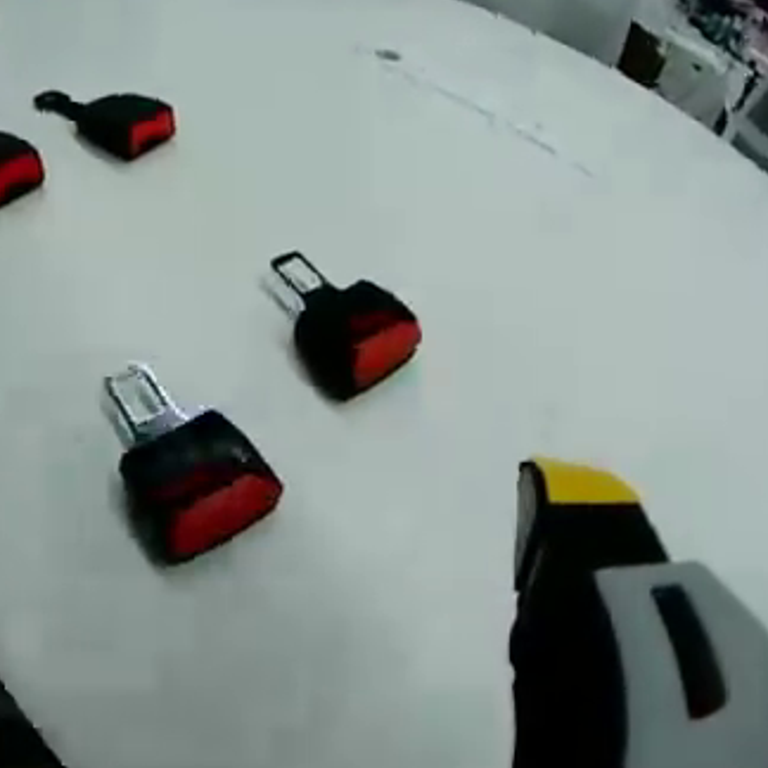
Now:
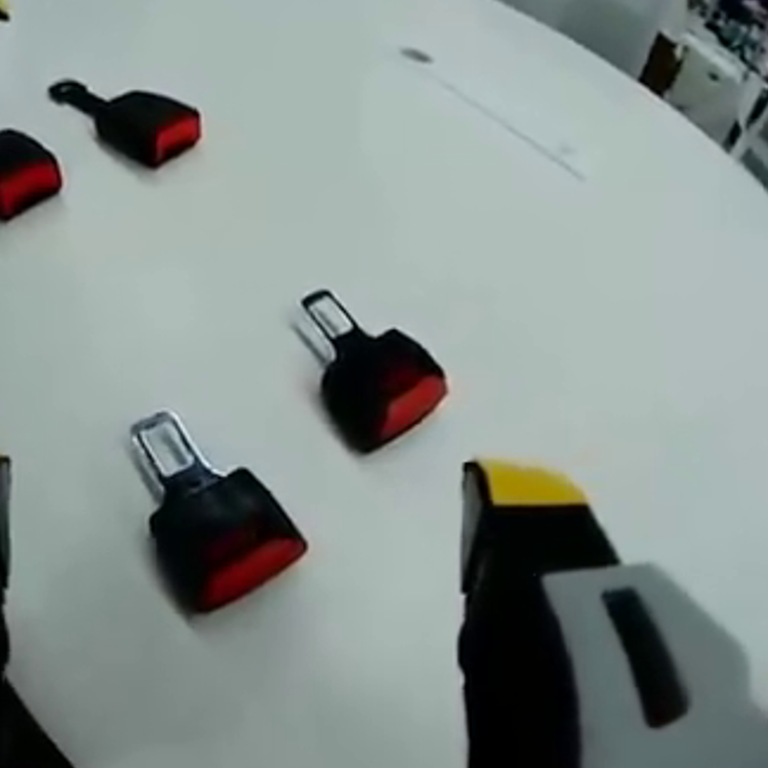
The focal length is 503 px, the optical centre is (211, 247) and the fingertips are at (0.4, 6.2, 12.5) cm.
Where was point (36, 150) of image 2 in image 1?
[20, 146]
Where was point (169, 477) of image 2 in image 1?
[139, 424]
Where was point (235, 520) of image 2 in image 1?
[208, 462]
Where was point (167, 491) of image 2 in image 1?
[136, 437]
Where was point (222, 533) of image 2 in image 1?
[194, 475]
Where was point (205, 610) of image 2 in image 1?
[177, 554]
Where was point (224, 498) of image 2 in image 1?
[195, 441]
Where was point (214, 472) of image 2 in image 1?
[183, 417]
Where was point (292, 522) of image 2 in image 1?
[266, 463]
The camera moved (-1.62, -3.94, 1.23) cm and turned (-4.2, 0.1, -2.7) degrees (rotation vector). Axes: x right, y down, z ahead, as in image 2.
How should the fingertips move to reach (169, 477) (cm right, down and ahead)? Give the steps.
Match in image 1: (139, 424)
Lens distortion: too large to triangulate
Depth ≈ 19.6 cm
Right of the camera ≈ -1.8 cm
Down from the camera ≈ 9.7 cm
Offset = (right, down, depth) - fingertips = (-1.8, 9.7, 19.6) - (0.4, 6.2, 12.5) = (-2.2, 3.5, 7.1) cm
Would closing now pinch that exact spot? no
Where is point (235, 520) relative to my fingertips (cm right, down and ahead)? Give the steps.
Match in image 1: (208, 462)
Lens distortion: too large to triangulate
Depth ≈ 16.8 cm
Right of the camera ≈ 0.9 cm
Down from the camera ≈ 10.2 cm
Offset = (right, down, depth) - fingertips = (0.9, 10.2, 16.8) - (0.4, 6.2, 12.5) = (0.5, 4.0, 4.3) cm
Would closing now pinch that exact spot? no
